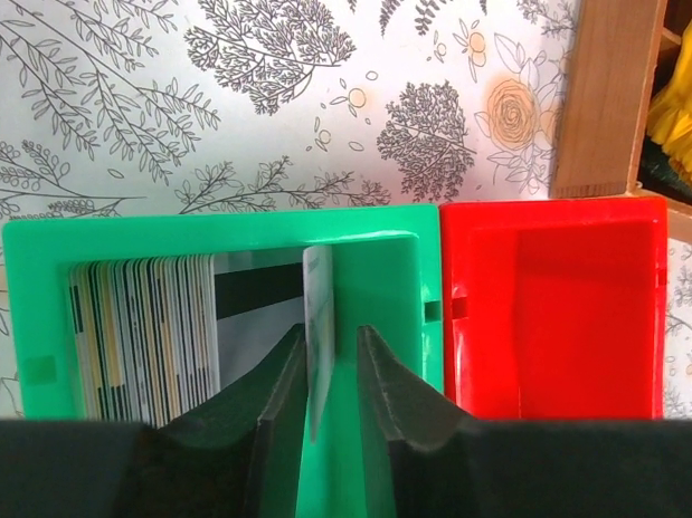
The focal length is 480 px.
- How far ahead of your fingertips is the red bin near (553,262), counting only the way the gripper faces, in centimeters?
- 7.9 cm
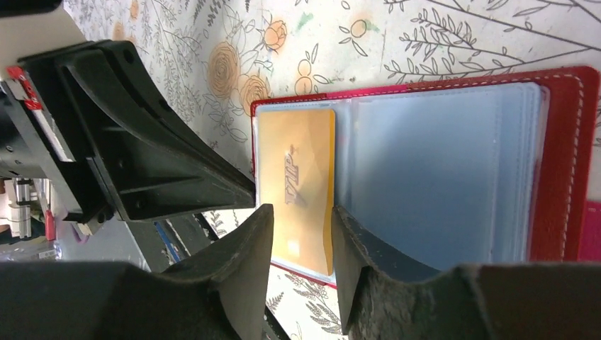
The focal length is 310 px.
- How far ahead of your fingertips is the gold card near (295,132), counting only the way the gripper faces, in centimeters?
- 4.0 cm
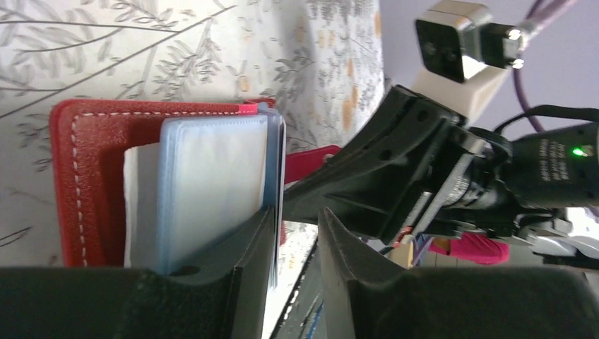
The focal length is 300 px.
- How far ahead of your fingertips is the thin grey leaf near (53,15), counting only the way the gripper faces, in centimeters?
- 1.2 cm
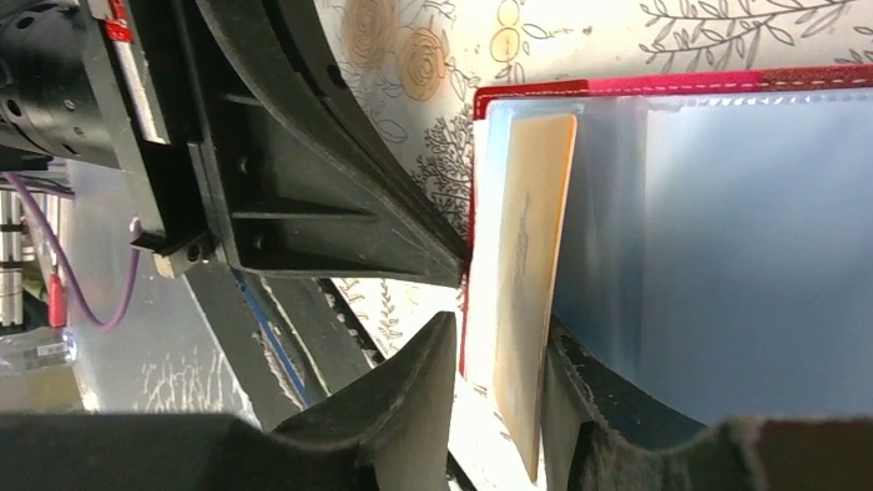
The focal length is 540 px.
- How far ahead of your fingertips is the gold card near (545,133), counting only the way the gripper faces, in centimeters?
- 3.8 cm
